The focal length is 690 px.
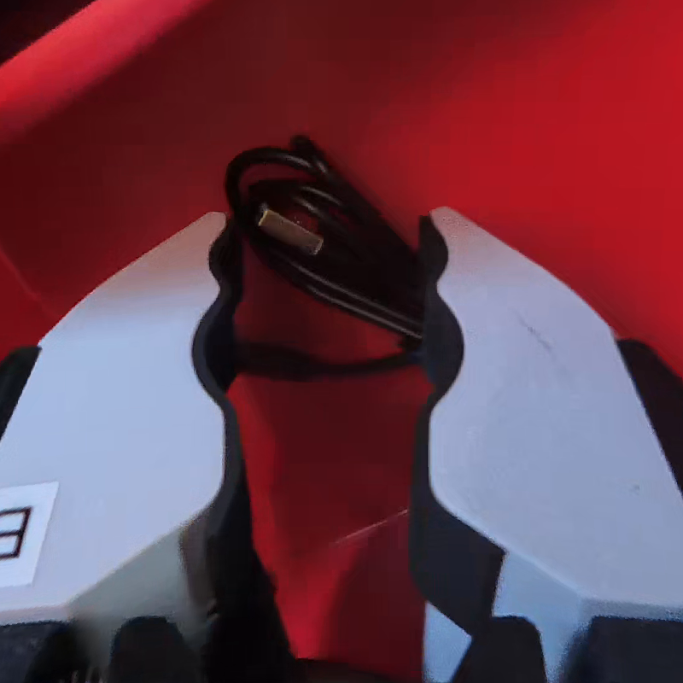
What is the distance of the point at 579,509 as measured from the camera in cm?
7.7

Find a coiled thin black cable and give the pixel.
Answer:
[329,248]

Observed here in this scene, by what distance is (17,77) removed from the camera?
14.0 centimetres

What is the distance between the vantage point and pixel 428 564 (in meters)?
0.084

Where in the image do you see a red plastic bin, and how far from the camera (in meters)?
(667, 160), 0.138 meters

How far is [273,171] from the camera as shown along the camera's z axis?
0.459 ft

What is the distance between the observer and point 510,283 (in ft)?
0.370

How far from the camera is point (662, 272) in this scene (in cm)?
14.6

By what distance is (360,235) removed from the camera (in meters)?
0.138
